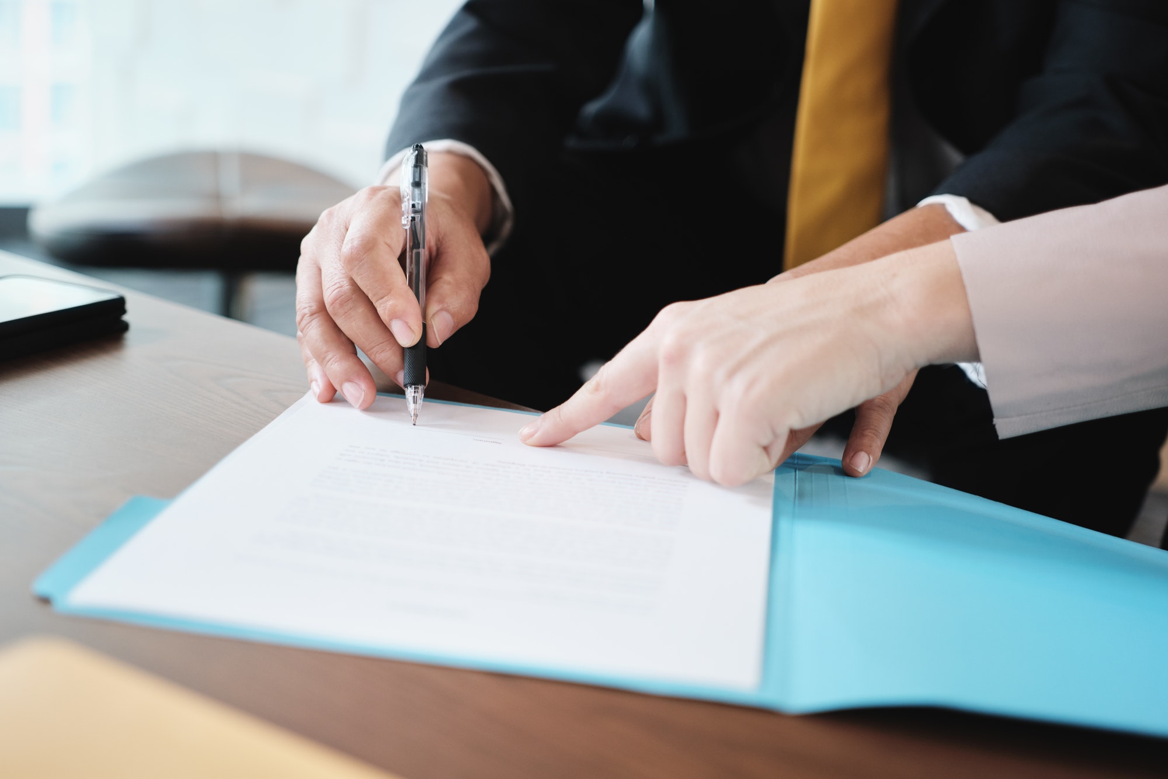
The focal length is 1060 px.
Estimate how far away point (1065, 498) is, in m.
0.660
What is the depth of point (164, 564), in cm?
34.5
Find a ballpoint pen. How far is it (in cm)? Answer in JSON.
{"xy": [414, 270], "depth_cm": 48.0}
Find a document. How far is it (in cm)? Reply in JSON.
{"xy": [459, 547], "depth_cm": 36.0}
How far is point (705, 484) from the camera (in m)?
0.421
